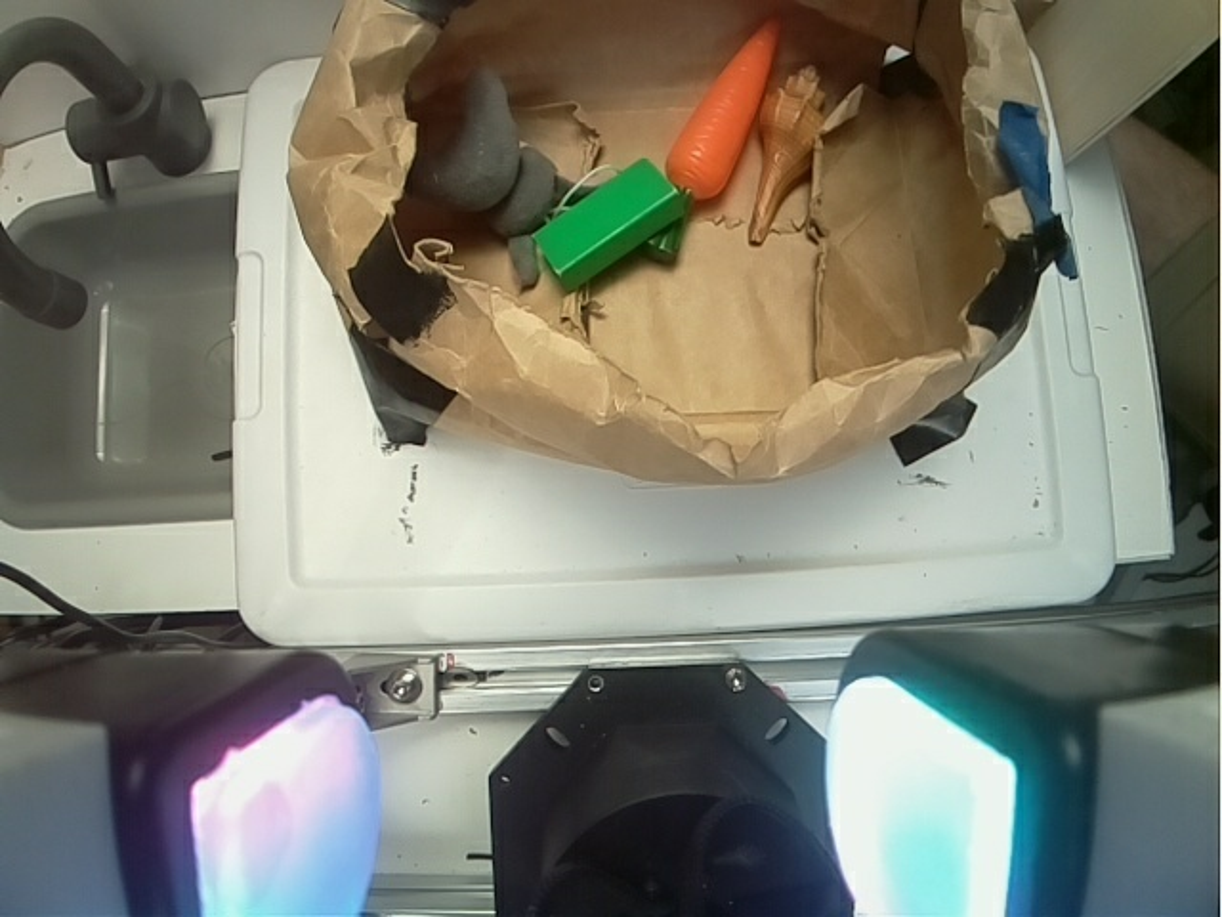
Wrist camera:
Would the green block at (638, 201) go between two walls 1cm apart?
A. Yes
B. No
B. No
